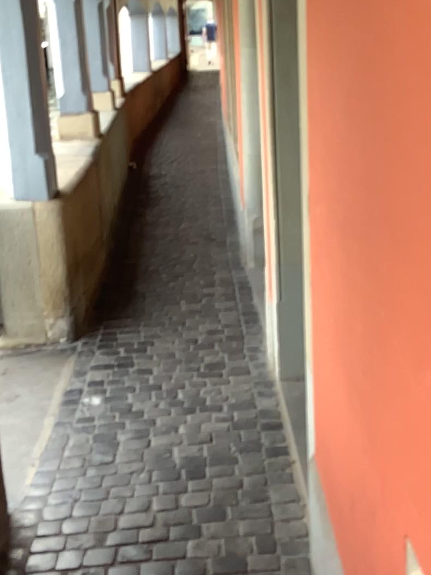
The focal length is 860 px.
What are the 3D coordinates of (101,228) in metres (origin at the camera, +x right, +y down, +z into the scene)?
(-0.66, -0.34, 4.99)

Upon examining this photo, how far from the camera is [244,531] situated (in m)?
2.75

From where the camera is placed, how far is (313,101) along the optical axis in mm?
1962

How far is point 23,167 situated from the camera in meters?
4.21

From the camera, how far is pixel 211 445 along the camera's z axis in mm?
3326

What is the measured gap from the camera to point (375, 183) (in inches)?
51.5

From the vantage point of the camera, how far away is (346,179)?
1.61 meters

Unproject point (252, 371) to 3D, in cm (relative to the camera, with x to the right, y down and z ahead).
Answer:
(17, 39, 401)

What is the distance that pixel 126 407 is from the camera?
3.70m

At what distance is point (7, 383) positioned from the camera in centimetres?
405

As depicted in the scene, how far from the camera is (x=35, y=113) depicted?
4.20m

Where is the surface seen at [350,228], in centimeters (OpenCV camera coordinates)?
(25, -11, 157)
